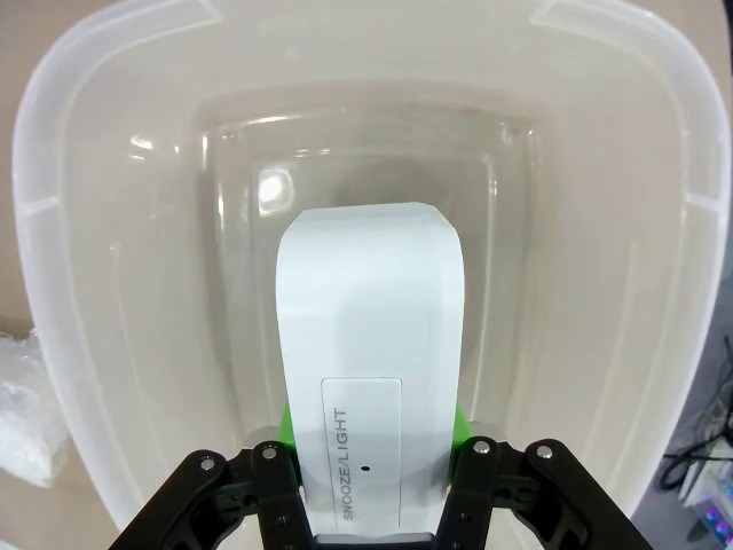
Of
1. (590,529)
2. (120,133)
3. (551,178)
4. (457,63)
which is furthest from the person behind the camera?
(551,178)

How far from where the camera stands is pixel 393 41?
160mm

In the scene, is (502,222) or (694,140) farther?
(502,222)

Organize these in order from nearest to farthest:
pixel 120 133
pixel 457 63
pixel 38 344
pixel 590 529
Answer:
pixel 590 529
pixel 120 133
pixel 457 63
pixel 38 344

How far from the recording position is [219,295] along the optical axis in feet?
0.684

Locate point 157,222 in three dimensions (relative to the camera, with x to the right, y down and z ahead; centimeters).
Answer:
(-9.9, -2.9, 18.1)

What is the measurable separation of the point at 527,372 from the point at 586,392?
5.3cm

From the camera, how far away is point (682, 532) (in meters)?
1.713

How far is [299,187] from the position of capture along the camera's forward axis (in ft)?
0.625

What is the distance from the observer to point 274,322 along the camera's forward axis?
0.703 feet

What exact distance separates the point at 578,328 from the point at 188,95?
0.214 m

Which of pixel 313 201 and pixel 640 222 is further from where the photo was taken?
pixel 313 201

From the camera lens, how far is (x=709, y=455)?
4.702ft

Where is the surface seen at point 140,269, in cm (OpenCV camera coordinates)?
(-9.2, -0.6, 15.5)

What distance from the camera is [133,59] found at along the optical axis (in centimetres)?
8.7

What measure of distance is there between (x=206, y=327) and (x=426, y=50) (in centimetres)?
17.5

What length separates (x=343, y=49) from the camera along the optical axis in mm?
163

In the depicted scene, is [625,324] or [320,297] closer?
[320,297]

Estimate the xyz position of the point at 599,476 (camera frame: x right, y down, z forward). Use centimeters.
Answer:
(10.3, 8.5, 15.0)

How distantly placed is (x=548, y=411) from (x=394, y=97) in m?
0.180

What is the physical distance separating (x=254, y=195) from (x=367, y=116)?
0.211ft

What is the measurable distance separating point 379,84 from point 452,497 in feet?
0.527

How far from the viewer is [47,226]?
3.79 inches
